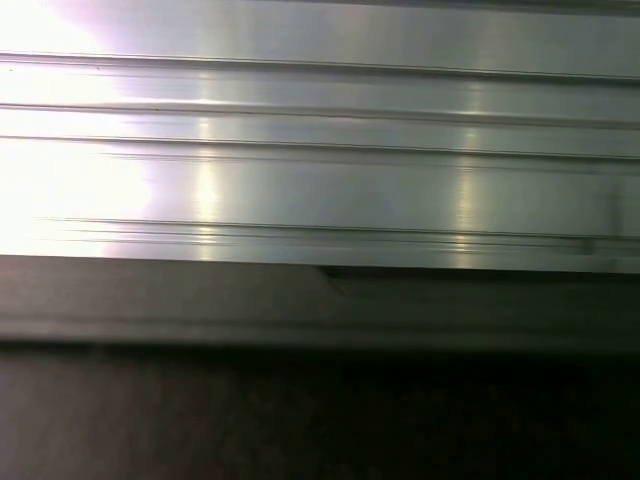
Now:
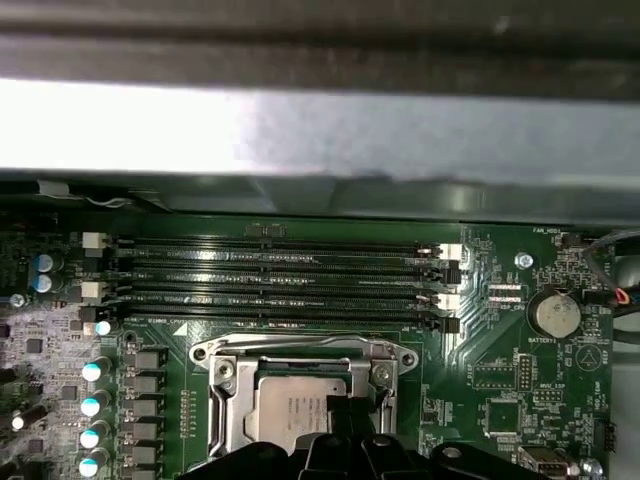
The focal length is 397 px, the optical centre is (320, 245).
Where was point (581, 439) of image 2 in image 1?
out of view
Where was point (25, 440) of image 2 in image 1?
out of view
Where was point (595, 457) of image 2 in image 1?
out of view
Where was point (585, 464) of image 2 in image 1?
out of view
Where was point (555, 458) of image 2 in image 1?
out of view
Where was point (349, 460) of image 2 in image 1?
on the gripper
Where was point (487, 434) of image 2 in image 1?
out of view
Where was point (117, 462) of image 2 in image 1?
out of view
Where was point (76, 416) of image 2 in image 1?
out of view
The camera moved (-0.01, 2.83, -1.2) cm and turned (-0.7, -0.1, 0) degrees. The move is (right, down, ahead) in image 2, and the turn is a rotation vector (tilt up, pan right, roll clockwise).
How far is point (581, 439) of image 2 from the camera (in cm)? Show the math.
In image 1: out of view, so can't triangulate
Depth ≈ 18.1 cm
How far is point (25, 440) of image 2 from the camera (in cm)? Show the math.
In image 1: out of view, so can't triangulate
Depth ≈ 17.7 cm
